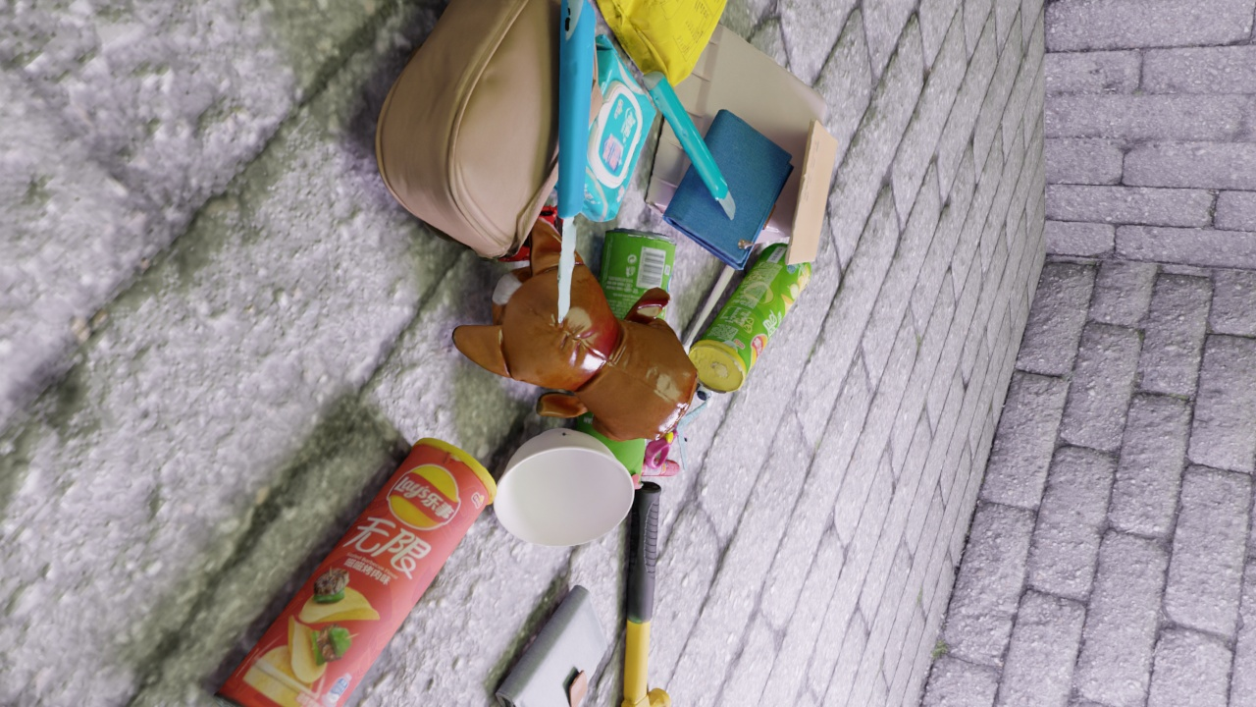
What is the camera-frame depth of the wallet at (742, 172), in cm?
92.1
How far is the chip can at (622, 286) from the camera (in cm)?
84.0
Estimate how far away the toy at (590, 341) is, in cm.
72.6
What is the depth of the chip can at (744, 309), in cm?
107.2
